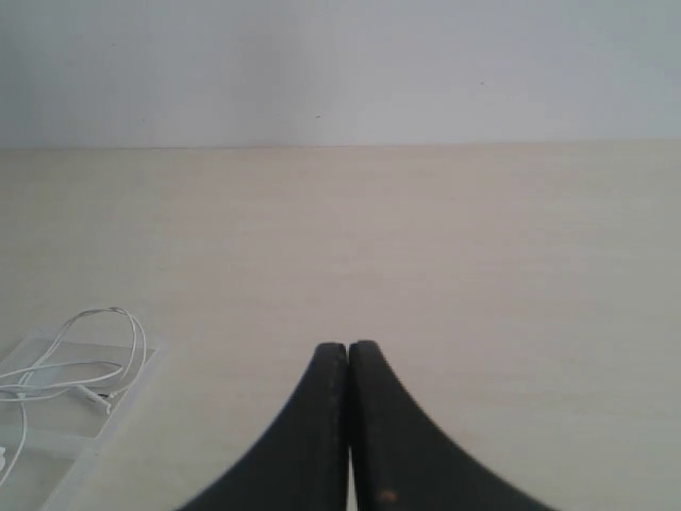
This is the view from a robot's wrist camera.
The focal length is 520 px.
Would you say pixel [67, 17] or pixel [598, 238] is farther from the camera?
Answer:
pixel [67, 17]
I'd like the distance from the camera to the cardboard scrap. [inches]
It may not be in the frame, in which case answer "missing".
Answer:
missing
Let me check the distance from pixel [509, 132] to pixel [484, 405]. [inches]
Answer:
17.5
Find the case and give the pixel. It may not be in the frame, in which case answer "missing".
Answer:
[101, 427]
